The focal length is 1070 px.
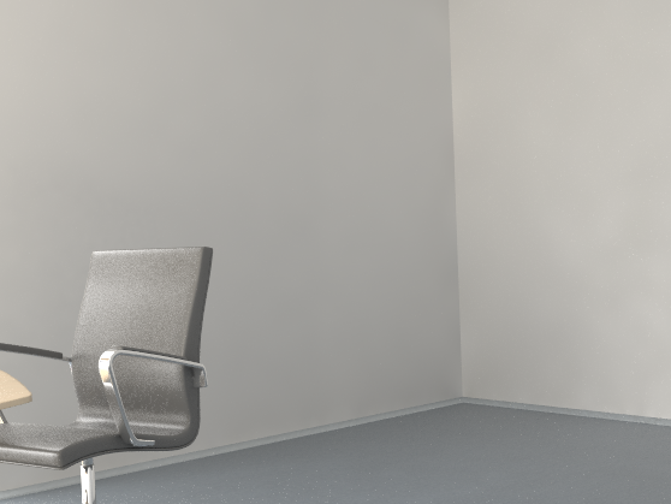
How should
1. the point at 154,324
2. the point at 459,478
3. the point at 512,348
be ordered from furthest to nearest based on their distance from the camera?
the point at 512,348 > the point at 459,478 > the point at 154,324

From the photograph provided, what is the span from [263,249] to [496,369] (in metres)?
1.73

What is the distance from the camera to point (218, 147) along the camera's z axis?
5357mm

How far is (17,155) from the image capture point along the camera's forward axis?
15.2ft

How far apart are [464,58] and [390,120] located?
0.68 meters

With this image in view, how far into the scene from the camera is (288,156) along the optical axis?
566 centimetres

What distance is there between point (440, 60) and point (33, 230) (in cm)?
287

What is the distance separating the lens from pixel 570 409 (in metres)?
5.97

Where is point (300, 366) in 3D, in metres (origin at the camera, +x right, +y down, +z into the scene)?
(-0.19, 0.61, 5.69)

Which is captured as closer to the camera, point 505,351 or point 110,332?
point 110,332

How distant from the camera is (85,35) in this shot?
16.0 feet

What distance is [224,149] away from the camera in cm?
538

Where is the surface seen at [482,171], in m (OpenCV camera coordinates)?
(0.88, -0.48, 6.39)

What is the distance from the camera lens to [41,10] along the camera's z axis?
4729 millimetres

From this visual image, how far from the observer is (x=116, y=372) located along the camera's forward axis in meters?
3.32

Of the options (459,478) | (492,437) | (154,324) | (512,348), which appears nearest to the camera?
(154,324)

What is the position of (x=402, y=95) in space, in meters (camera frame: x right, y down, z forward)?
(0.39, -0.91, 6.25)

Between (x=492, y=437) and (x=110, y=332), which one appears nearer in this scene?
(x=110, y=332)

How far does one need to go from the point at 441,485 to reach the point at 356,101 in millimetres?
2427

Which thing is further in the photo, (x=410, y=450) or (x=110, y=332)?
(x=410, y=450)

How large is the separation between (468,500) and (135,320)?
1.61 metres

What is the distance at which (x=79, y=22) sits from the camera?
485 centimetres

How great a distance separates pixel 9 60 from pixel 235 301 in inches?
62.8
